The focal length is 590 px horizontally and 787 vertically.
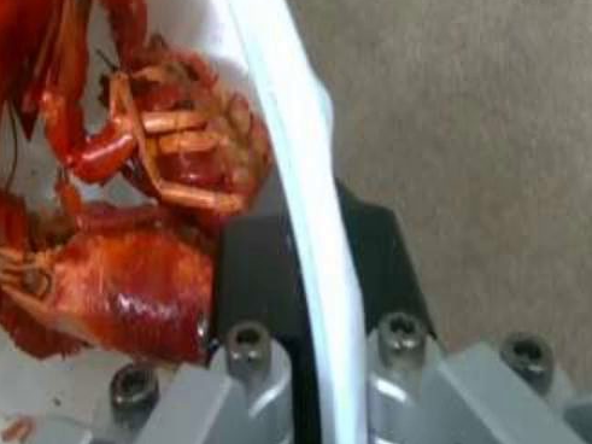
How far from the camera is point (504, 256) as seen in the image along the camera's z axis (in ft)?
2.460

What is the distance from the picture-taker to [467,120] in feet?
2.342

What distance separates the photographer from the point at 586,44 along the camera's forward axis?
67.0 centimetres

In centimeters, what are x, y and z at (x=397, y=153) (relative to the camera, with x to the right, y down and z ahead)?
(12.3, -6.4, 73.8)

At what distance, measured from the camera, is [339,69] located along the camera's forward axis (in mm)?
719

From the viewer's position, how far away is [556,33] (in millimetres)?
671

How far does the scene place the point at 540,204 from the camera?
2.383 ft

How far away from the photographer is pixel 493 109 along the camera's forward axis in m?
0.706

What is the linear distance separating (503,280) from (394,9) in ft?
0.933

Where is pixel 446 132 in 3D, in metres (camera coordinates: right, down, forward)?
(0.179, -0.082, 0.721)

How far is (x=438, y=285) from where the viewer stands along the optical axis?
774 mm

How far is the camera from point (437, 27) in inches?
27.10

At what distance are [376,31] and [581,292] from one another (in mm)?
339

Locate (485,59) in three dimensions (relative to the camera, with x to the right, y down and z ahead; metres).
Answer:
(0.217, -0.141, 0.691)
